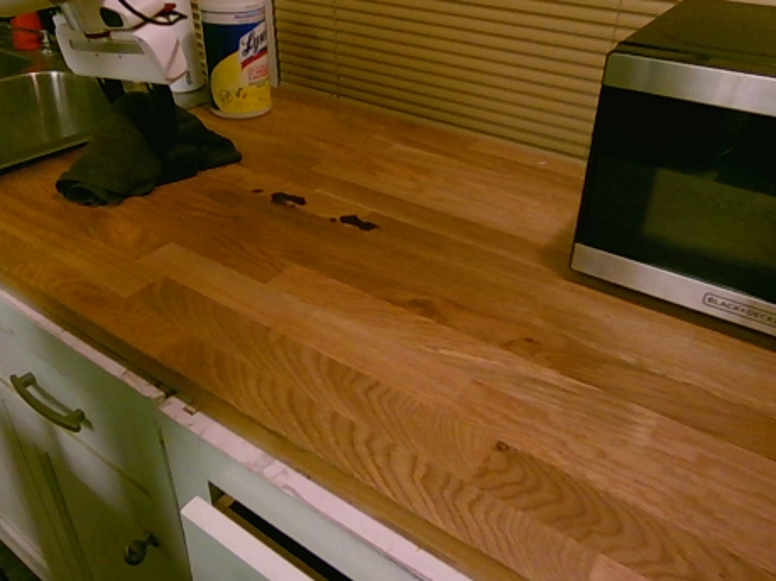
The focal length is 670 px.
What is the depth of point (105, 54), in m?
0.862
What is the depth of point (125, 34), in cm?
80.1
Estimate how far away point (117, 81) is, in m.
0.925
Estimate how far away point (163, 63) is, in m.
0.815
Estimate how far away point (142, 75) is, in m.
0.848
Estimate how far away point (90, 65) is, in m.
0.894
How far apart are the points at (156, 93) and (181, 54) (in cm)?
6.8
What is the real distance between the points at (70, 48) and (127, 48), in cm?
11.6
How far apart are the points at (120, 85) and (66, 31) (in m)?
0.095
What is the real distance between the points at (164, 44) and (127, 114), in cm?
17.5
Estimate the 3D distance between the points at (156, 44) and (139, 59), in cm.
4.3
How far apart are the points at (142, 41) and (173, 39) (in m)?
0.040
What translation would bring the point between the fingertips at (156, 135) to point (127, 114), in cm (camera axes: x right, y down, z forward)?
-4.0, -3.1, -0.3
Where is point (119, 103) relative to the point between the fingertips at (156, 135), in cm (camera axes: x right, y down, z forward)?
-4.6, -4.2, -1.8
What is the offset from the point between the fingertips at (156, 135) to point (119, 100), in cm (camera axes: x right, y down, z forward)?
-4.6, -4.6, -1.9
